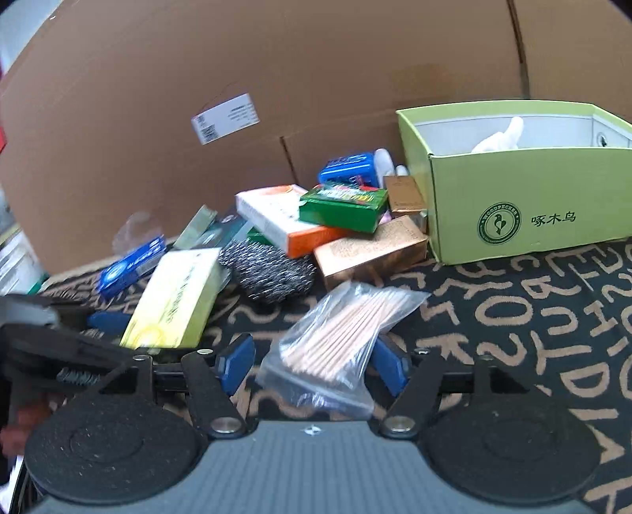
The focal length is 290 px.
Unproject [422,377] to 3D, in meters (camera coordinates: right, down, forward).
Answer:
(0.032, 0.032, 0.077)

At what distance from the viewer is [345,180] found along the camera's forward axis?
271mm

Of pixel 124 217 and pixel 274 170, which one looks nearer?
pixel 274 170

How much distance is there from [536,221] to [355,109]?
239 mm

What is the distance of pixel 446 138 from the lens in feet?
0.942

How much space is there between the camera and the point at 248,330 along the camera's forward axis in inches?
8.41

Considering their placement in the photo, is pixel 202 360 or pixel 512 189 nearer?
pixel 202 360

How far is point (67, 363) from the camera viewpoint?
0.088m

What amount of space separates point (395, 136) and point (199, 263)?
10.71 inches

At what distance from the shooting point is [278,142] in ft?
1.120

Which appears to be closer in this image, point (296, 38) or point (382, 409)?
point (382, 409)

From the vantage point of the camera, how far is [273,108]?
0.315 meters

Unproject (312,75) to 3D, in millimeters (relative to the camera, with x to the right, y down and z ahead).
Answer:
(2, -223, 289)

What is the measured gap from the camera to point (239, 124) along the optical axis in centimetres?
32.8

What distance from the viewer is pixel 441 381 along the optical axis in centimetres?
7.4

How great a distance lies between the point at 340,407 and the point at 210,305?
145mm

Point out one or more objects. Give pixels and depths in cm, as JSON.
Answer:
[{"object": "black lettered mat", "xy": [513, 316], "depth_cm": 15.3}, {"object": "open green box", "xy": [521, 209], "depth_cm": 16.9}]

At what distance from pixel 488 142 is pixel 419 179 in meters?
0.079
